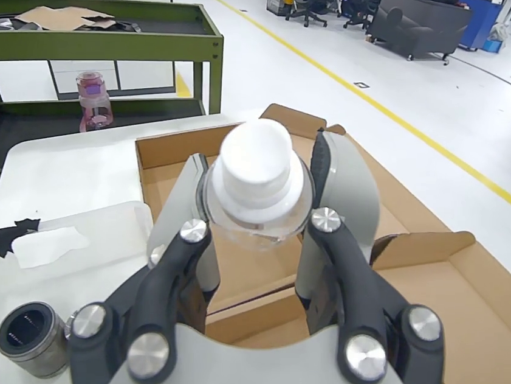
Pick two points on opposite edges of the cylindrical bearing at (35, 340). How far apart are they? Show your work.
True size ~ 5.4 cm
Edges: (19, 365), (55, 313)
Size in pixels = sqrt((55 - 19)**2 + (365 - 313)**2) = 63 px
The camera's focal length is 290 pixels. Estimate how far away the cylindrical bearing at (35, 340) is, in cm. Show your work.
Distance from the camera = focal length * true size / size in pixels = 290 * 5.4 / 63 = 24.9 cm
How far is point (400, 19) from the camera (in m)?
3.342
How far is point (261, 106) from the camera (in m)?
2.030
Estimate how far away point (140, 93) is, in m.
1.968
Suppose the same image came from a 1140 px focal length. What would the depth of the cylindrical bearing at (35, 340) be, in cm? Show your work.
Distance from the camera = focal length * true size / size in pixels = 1140 * 5.4 / 63 = 97.7 cm
